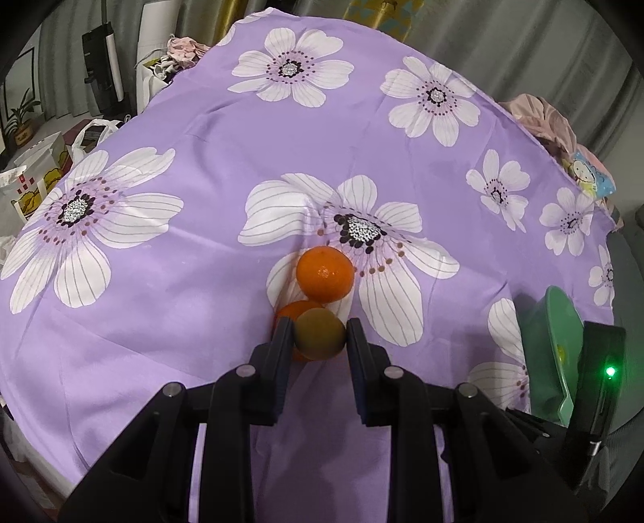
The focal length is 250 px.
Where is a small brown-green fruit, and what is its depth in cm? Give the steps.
Pixel: (319, 342)
Edge pixels: (318, 307), (321, 360)
Apparent size = √((321 - 318)² + (360 - 307)²) = 53 px
Physical size ≈ 2.5 cm
Distance from the camera = focal length · physical size / apparent size = 250 · 2.5 / 53 = 11.8 cm
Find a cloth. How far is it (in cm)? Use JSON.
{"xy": [225, 168], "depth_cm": 25.0}
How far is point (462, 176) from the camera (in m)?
0.47
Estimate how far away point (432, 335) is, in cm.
21.7
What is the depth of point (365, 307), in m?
0.21
